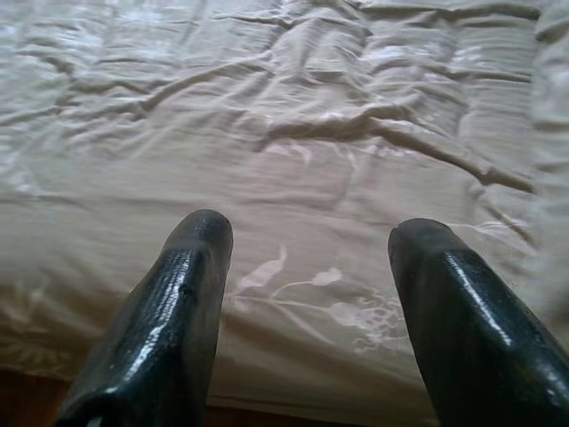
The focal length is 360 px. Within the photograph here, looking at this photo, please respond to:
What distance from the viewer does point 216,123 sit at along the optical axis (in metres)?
0.46

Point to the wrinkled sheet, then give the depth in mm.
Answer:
(293, 116), 463 mm

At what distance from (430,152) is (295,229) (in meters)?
0.20

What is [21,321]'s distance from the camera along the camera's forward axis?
35.7 cm

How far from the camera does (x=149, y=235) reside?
374 mm

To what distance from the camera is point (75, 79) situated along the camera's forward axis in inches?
20.28

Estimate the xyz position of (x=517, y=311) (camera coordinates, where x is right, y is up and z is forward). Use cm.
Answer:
(4.0, -1.7, 6.0)

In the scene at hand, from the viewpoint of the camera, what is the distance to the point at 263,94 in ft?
1.62

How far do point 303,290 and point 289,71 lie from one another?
1.095 ft

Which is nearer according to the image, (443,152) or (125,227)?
(125,227)

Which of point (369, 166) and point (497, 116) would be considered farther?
point (497, 116)

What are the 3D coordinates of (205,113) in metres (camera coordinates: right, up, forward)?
(-0.103, 0.130, 0.472)

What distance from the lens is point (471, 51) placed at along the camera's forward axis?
0.56 meters

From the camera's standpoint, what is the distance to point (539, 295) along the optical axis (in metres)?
0.33

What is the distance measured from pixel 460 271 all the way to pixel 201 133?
0.42 meters

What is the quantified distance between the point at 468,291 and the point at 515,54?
0.64 m

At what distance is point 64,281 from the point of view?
1.160ft

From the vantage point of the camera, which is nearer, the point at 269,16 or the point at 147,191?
the point at 147,191
